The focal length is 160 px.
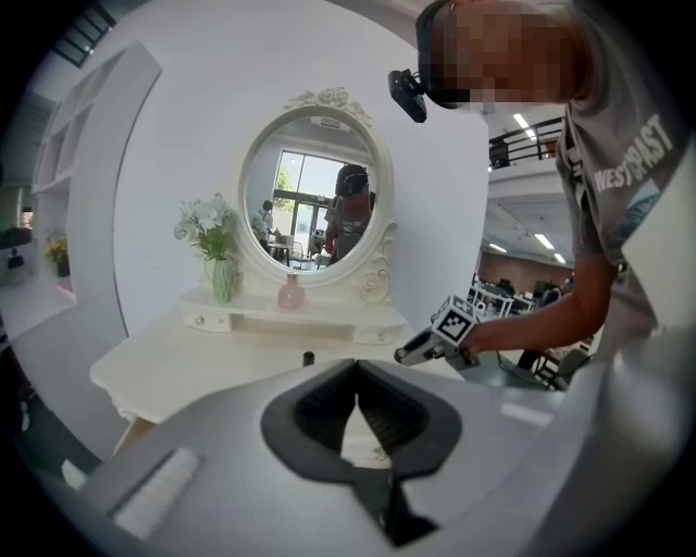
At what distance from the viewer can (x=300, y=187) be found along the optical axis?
506mm

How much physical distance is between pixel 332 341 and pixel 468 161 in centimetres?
107.1

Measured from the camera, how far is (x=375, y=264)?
59.3 cm

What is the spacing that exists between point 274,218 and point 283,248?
0.109 m

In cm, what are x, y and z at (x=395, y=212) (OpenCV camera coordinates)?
(17.1, -25.0, 59.3)

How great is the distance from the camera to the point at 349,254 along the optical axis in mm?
574

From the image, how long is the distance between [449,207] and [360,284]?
22.04 inches

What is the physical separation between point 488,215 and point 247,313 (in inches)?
177.77

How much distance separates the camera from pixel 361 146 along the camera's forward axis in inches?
19.58

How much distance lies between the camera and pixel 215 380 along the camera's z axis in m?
0.262

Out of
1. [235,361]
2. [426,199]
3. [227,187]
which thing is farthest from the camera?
[426,199]

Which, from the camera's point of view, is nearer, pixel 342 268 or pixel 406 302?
pixel 342 268

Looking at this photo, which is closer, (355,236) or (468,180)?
(355,236)

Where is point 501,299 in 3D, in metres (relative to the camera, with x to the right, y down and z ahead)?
(4.688, 0.679, 4.004)

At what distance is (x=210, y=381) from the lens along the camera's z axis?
0.831ft

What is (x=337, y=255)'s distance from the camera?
1.902 ft

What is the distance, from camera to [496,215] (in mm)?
2801

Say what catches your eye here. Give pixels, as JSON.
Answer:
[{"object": "oval mirror", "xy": [317, 207]}]
